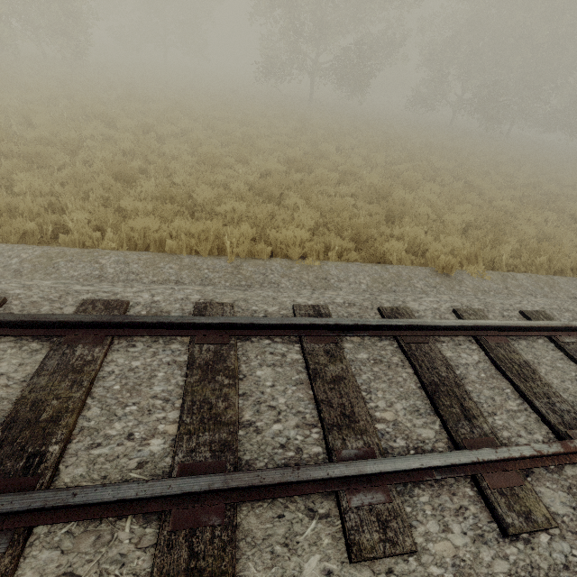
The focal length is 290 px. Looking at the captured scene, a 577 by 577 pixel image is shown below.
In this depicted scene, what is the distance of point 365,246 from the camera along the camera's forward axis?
6.38m

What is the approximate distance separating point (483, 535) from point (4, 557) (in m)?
3.11

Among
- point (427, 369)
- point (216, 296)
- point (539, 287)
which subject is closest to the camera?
point (427, 369)

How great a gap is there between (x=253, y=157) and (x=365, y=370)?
9310 mm

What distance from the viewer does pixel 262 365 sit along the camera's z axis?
300cm

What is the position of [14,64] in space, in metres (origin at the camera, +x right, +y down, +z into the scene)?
(-16.66, -13.64, 17.56)

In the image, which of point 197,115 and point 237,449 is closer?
point 237,449

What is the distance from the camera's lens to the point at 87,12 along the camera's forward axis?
62.8 feet

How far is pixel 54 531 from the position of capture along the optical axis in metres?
1.79

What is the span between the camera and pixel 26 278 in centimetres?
367

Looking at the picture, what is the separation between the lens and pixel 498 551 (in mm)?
2074

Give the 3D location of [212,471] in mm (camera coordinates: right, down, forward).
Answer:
(-562, 1346, 2127)

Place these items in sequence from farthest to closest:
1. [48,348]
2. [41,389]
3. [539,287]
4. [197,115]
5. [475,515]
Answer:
[197,115] > [539,287] > [48,348] > [41,389] > [475,515]

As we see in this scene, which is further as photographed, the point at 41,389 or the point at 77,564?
the point at 41,389

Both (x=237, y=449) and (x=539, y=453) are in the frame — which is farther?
(x=539, y=453)

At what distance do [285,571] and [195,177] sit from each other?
8.13 m

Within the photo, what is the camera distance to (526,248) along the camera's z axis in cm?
741

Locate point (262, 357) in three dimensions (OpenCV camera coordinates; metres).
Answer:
(-0.28, 0.74, 3.09)

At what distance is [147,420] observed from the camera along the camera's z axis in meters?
2.40

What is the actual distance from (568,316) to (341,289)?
3753 millimetres

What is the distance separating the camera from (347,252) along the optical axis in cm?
620

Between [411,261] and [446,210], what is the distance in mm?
3708

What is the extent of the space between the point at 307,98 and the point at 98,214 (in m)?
31.4
